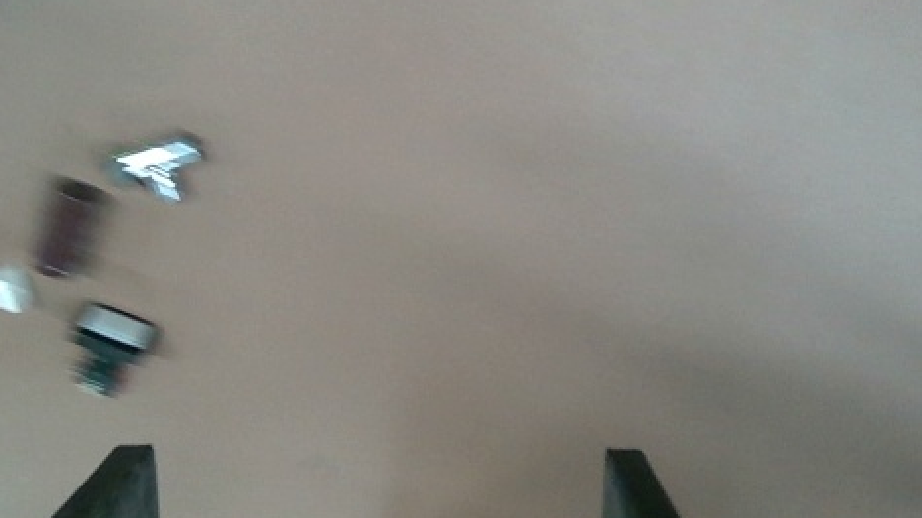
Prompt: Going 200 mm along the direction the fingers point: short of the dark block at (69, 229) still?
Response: Yes

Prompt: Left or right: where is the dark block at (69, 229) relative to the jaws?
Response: left

